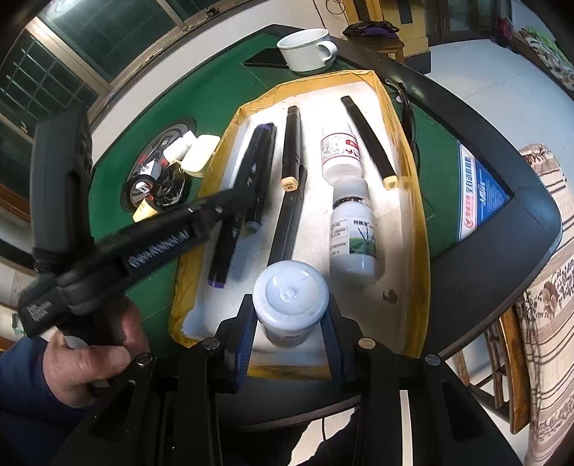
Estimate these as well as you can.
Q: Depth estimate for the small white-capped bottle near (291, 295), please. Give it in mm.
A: 100 mm
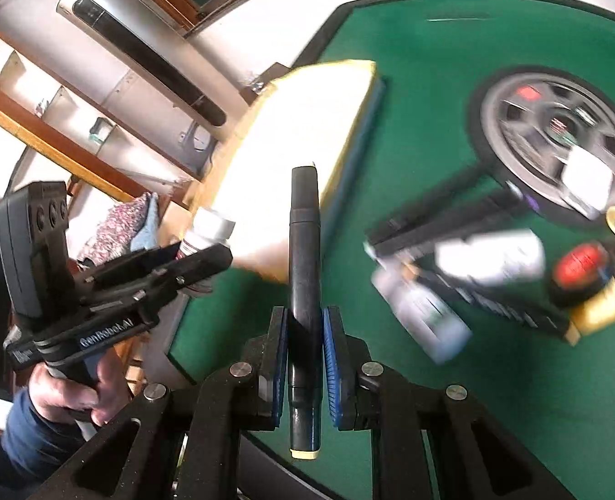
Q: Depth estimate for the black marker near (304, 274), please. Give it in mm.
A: 119 mm
